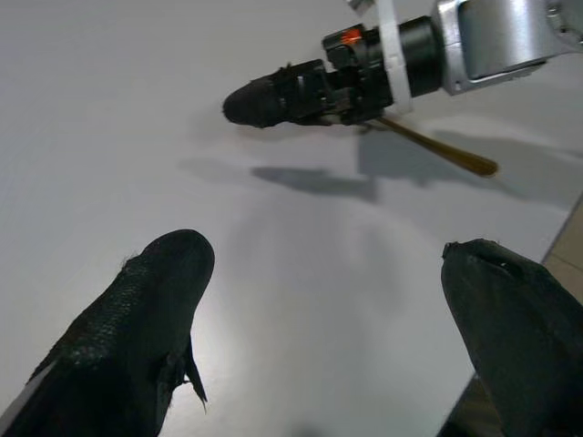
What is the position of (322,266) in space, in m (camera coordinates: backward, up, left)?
(-0.247, -0.032, -0.019)

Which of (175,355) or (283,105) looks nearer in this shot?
(175,355)

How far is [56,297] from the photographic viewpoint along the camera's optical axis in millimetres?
238

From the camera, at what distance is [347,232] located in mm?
262

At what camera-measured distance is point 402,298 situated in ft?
0.762

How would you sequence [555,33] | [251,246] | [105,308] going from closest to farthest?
[105,308], [555,33], [251,246]

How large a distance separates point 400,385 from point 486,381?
0.441ft

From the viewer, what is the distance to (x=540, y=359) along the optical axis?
6.5 centimetres

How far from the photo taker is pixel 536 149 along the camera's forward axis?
0.993 feet

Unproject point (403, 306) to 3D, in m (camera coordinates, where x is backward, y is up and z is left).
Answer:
(-0.229, -0.054, -0.067)

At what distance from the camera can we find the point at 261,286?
239 mm

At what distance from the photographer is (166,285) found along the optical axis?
0.071m

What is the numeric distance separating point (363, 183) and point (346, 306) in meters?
0.102

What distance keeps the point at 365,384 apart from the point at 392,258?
0.084m

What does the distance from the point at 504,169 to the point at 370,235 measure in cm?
12.6

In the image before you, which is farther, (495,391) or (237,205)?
(237,205)

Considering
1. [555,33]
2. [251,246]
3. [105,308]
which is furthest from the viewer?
[251,246]

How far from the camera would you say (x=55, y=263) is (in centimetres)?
25.4

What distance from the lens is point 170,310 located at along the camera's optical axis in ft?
0.236

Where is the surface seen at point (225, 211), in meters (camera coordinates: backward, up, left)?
(-0.275, 0.005, 0.051)

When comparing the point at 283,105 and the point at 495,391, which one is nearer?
the point at 495,391

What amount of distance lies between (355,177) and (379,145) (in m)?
0.040

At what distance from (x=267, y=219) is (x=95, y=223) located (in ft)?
0.418
